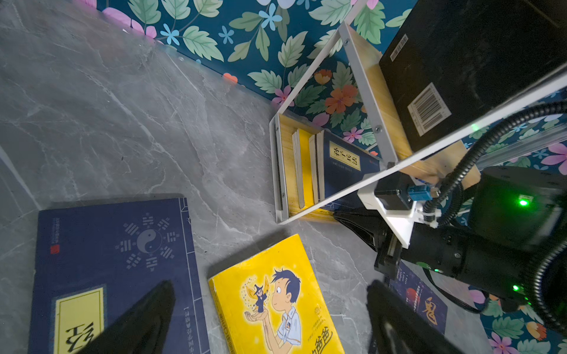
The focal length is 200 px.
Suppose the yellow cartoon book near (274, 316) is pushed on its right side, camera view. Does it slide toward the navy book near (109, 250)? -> yes
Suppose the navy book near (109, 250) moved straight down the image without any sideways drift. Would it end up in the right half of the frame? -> no
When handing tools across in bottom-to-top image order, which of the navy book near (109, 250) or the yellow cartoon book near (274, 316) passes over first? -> the yellow cartoon book
